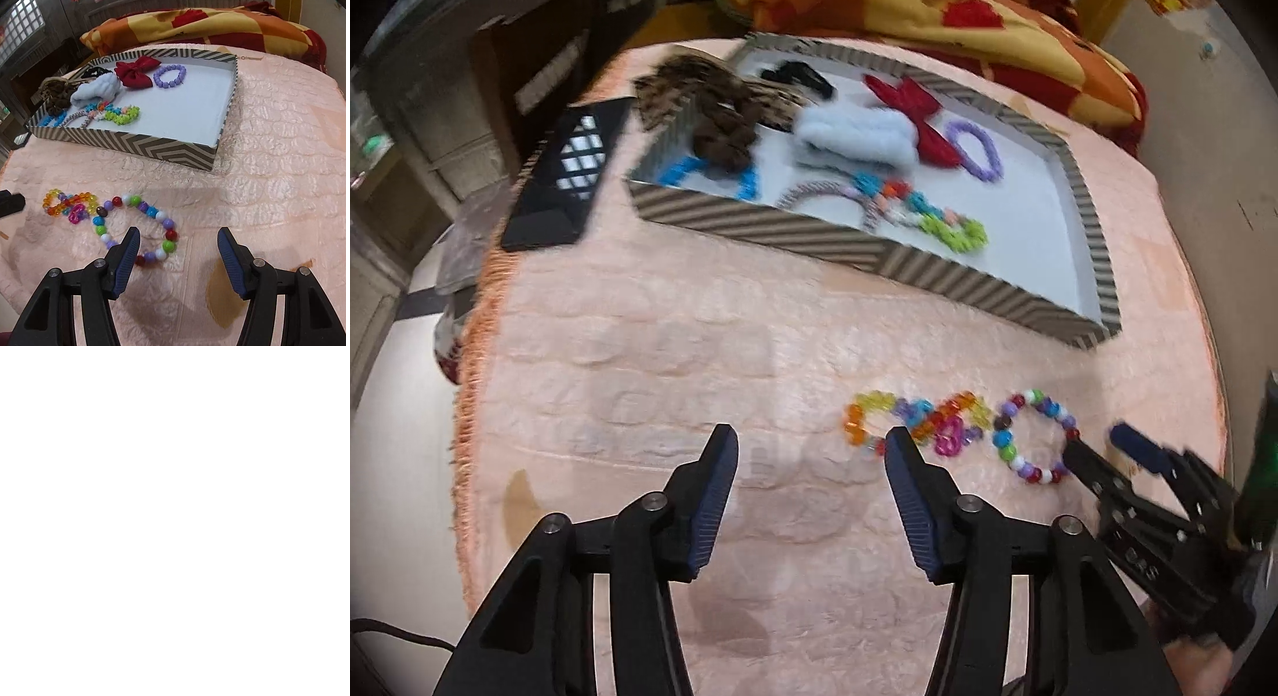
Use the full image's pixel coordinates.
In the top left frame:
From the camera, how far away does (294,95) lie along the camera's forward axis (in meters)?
0.207

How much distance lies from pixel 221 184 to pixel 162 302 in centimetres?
11.4

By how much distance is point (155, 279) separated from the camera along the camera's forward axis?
109mm

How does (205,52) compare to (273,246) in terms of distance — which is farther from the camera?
(205,52)

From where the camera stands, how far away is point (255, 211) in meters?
0.126

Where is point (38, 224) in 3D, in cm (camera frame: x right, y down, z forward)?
(-16.7, 5.7, 14.4)

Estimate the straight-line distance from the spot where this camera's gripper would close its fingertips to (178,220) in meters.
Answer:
0.011

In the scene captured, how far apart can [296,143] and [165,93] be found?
187 millimetres

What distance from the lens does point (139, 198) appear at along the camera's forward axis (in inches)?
5.55

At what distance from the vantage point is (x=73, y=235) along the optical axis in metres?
0.133

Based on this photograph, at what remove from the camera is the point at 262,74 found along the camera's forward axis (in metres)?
0.240

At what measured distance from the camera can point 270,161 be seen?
0.150m

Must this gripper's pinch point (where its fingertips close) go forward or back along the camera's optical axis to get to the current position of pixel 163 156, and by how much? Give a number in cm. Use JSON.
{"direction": "forward", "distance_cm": 2.7}

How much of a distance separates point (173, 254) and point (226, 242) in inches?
1.82

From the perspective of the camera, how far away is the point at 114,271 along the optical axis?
0.068 meters

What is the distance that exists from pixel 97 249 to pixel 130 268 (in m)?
0.057

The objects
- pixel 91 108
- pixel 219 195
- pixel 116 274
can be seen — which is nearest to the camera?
pixel 116 274

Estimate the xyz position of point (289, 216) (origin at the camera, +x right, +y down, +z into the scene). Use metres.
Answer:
(0.107, 0.037, 0.120)

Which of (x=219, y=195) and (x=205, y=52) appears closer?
(x=219, y=195)

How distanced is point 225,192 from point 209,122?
8.5cm

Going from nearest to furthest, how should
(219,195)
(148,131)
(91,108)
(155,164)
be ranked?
(219,195) < (155,164) < (148,131) < (91,108)

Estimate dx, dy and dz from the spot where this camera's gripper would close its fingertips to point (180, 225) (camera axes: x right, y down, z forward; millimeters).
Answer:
(3, -5, 4)

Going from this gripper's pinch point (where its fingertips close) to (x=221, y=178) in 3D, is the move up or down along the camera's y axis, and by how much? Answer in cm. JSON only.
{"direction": "up", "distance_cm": 4.4}

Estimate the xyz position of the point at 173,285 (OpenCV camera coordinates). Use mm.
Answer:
(0, 86, 106)

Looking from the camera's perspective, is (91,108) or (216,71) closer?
(91,108)

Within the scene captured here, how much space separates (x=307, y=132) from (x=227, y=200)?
16.4 cm

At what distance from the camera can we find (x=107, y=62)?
29.8 cm
